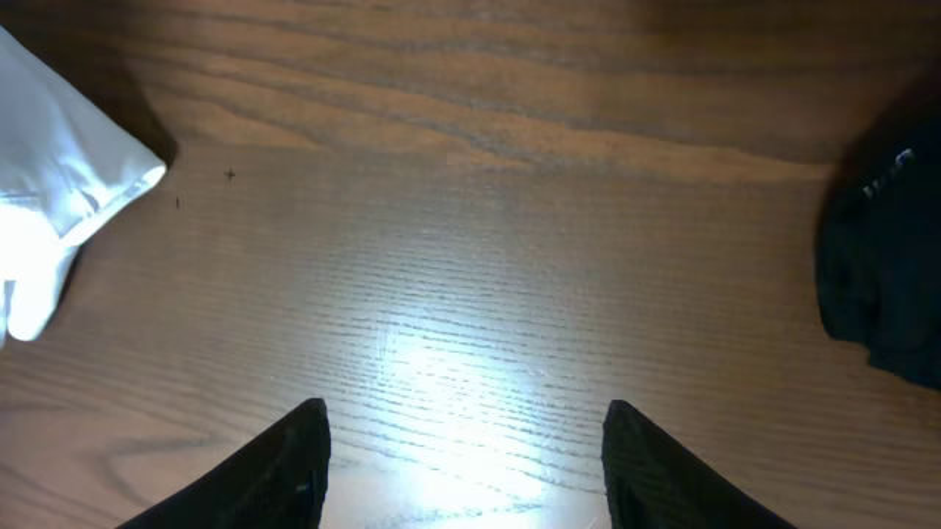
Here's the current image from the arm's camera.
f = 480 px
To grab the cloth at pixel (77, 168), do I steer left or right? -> Left, as far as I can tell.
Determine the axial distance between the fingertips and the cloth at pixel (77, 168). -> 6.3 inches in the pointing direction.
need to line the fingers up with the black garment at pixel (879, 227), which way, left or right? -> For the black garment at pixel (879, 227), it's right.
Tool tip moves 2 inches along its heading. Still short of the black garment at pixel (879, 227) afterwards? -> yes
